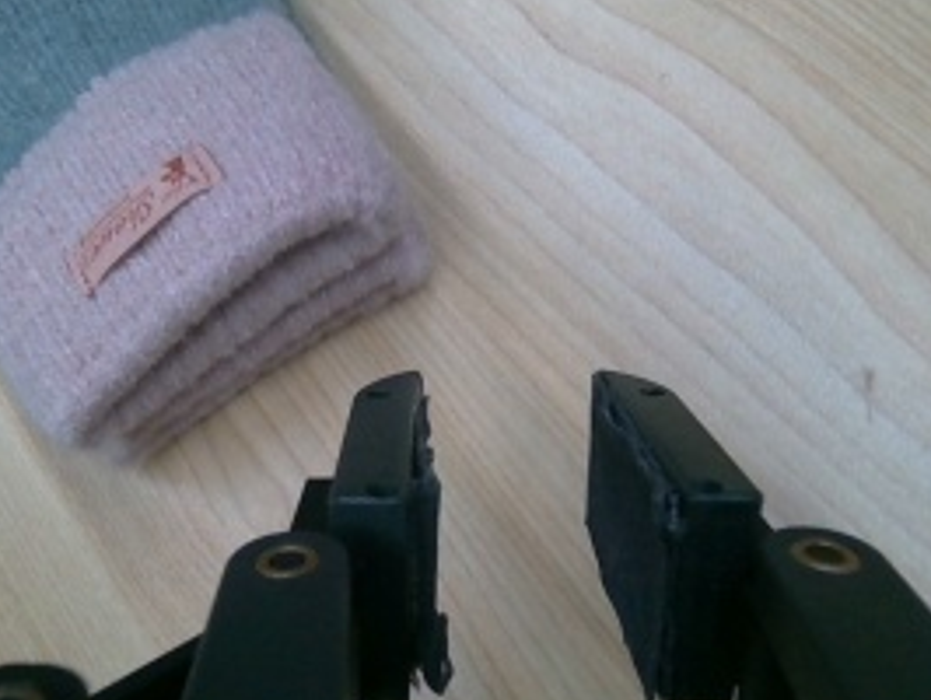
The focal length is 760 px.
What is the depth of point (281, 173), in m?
0.13
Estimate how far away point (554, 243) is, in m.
0.16
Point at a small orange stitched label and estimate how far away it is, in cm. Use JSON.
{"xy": [141, 222], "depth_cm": 13.0}
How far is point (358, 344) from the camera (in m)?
0.16
